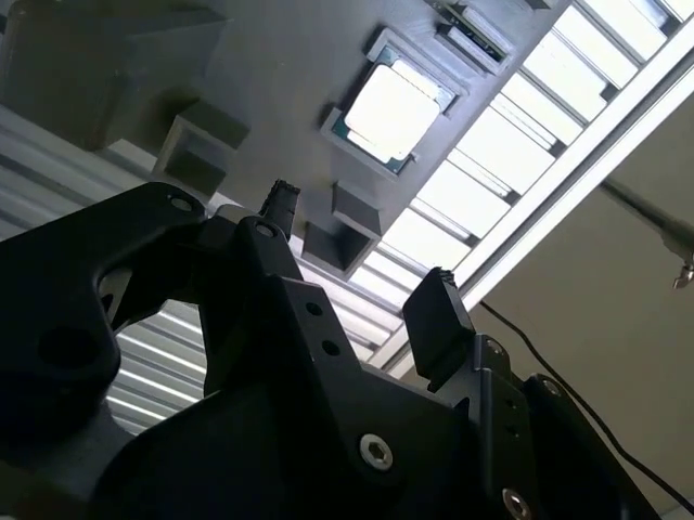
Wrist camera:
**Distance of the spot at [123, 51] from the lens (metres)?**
~0.111 m

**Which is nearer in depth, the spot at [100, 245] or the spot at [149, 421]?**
The spot at [100, 245]

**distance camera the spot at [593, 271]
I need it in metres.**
~1.319 m

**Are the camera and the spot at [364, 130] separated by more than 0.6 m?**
No

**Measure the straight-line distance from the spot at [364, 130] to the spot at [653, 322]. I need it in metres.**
~1.593 m

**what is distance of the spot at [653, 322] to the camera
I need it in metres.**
~1.427 m

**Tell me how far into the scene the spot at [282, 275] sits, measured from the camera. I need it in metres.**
~0.093 m

